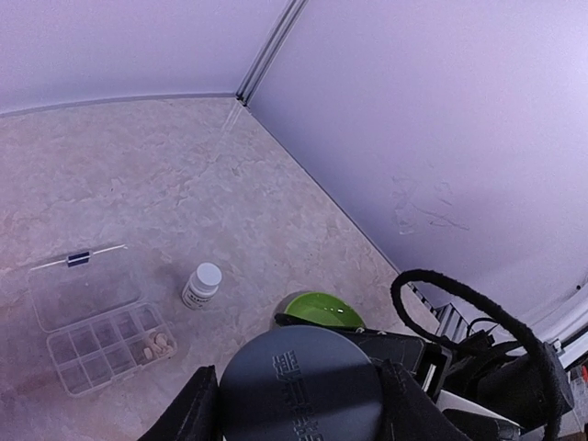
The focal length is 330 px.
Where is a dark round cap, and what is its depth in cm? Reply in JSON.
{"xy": [299, 383], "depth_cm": 8.3}
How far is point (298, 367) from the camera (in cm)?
8.5
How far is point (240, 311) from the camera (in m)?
0.392
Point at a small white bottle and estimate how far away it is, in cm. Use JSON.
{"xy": [200, 287], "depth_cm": 33.2}
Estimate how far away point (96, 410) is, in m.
0.230
